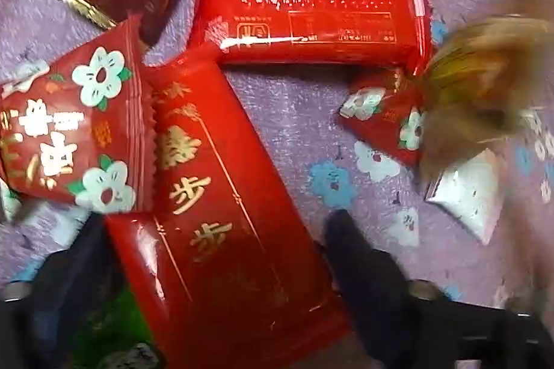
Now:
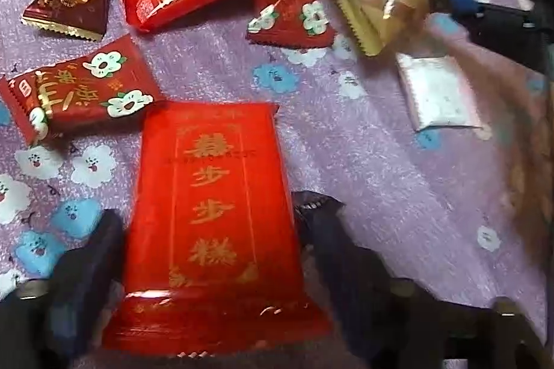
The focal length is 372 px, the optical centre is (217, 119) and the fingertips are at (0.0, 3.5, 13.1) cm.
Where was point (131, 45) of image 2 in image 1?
[177, 80]
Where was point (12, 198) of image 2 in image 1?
out of view
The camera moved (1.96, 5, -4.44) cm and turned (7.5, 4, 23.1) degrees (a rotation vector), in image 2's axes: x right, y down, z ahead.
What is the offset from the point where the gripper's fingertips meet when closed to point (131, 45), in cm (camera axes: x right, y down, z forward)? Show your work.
Same point in image 1: (177, 80)
Lens distortion: small
Corrected for the turn = (177, 80) rotated by (-7.5, -4, -23.1) degrees = (149, 152)
Parallax in y = 152 − 45 = 107 px
Pixels from centre = 152 − 119 = 33 px
Depth = (focal length × move down − pixels from centre × move ahead) / parallax = (372 × 5 − 33 × (-4.44)) / 107 = (1860 − (-146.52)) / 107 = 2006.52 / 107 = 18.8 cm
Right of the camera ≈ -4.5 cm
Down from the camera ≈ -3.9 cm
From the fingertips = (right, down, depth) − fingertips = (-4.5, -3.9, 18.8) − (0.0, 3.5, 13.1) = (-4.5, -7.4, 5.7) cm
Between the fingers? no
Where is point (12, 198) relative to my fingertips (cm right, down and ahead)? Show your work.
Same point in image 1: out of view, so can't triangulate
Depth ≈ 12.8 cm
Right of the camera ≈ -8.1 cm
Down from the camera ≈ 3.1 cm
From the fingertips = (right, down, depth) − fingertips = (-8.1, 3.1, 12.8) − (0.0, 3.5, 13.1) = (-8.1, -0.4, -0.3) cm
Between the fingers? no
